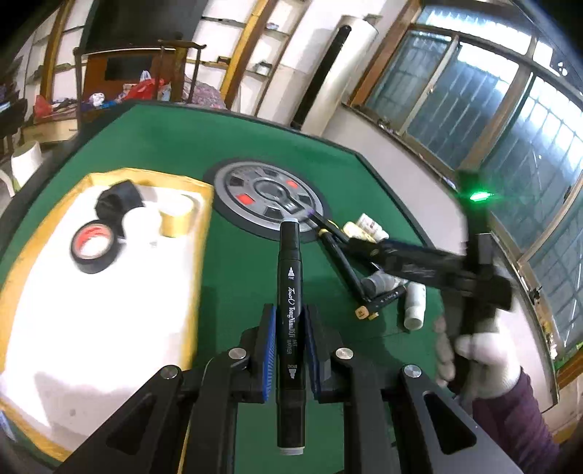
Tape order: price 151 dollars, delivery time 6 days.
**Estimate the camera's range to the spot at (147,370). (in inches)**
5.2 in.

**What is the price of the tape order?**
The tape order's price is 151 dollars.

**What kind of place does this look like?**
It looks like an indoor room with a work table, wooden chairs and large slanted windows.

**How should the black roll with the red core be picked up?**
Grip its outer edges gently.

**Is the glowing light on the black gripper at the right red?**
No, the glowing light on that gripper is green.

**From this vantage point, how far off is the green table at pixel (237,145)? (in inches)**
17.7 in.

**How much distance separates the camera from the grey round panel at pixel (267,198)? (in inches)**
13.8 in.

